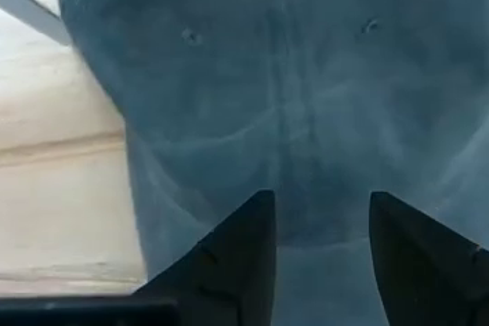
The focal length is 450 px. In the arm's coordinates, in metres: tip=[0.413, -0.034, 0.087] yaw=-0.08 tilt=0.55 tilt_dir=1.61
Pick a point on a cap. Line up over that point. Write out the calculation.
Cap: at (308, 43)
Going straight down, the gripper lands at: (324, 213)
Error right in the image ≈ -0.005 m
Error up in the image ≈ 0.064 m
Image right, in the arm's axes = (cos(yaw), sin(yaw)) = (cos(-0.08), sin(-0.08)) = (0.997, -0.080)
Image up, in the arm's axes = (-sin(yaw), cos(yaw)) = (0.080, 0.997)
Move = error right × image right + error up × image up = -0.005 × (0.997, -0.080) + 0.064 × (0.080, 0.997) = (0.000, 0.064) m
Goal = tip + move = (0.413, -0.034) + (0.000, 0.064) = (0.413, 0.030) m
Length of the move = √(0.000² + 0.064²) = 0.064 m
Lined up before moving (within 0.02 m)? 0.064 ≥ 0.02, so no
